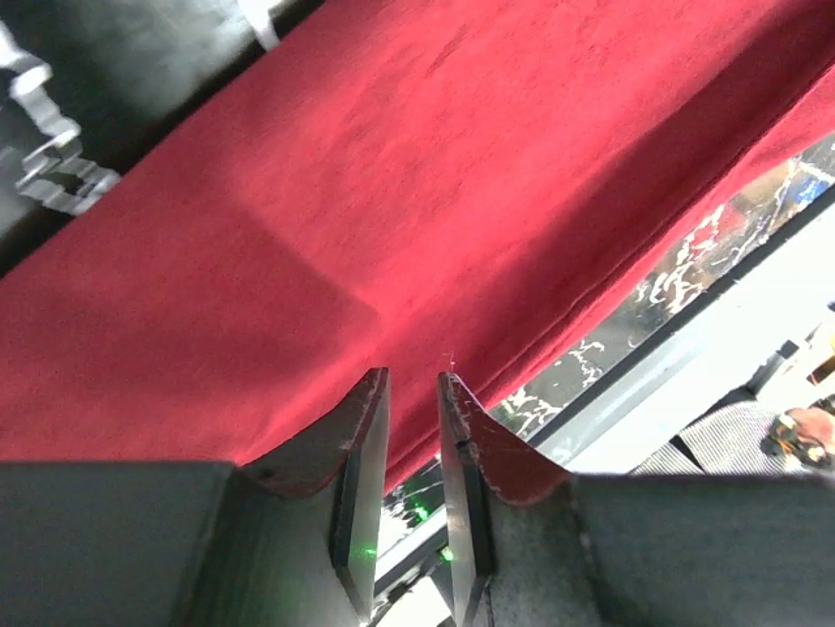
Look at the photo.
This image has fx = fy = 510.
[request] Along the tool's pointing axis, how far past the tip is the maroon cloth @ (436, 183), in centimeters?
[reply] ~2.7 centimeters
